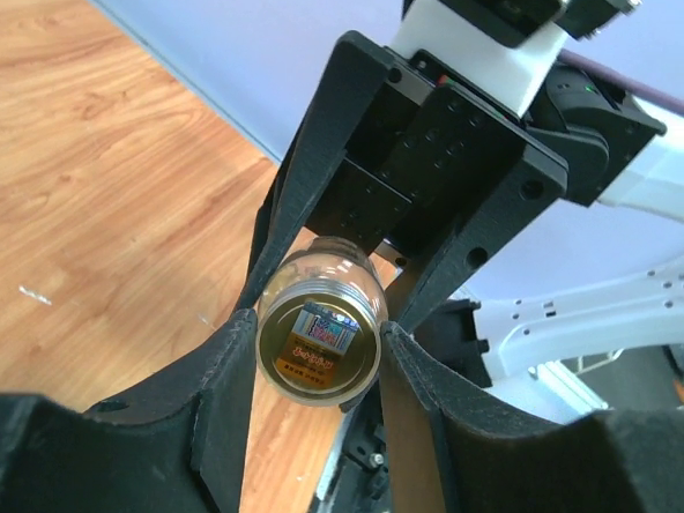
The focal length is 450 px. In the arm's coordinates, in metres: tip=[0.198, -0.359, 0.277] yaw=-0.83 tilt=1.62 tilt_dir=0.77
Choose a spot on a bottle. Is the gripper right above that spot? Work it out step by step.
Bottle: at (322, 313)
Spot straight below the gripper: (319, 327)
Error right in the image ≈ -0.005 m
Error up in the image ≈ -0.004 m
Image right, in the arm's axes = (cos(yaw), sin(yaw)) = (cos(-0.83), sin(-0.83)) = (0.675, -0.738)
Image up, in the arm's axes = (-sin(yaw), cos(yaw)) = (0.738, 0.675)
Move = error right × image right + error up × image up = -0.005 × (0.675, -0.738) + (-0.004) × (0.738, 0.675) = (-0.006, 0.001) m
Target = tip + move = (0.198, -0.359) + (-0.006, 0.001) = (0.192, -0.358) m
Distance to move = √((-0.006)² + 0.001²) = 0.006 m
Lined up (within 0.02 m)? 0.006 < 0.02, so yes
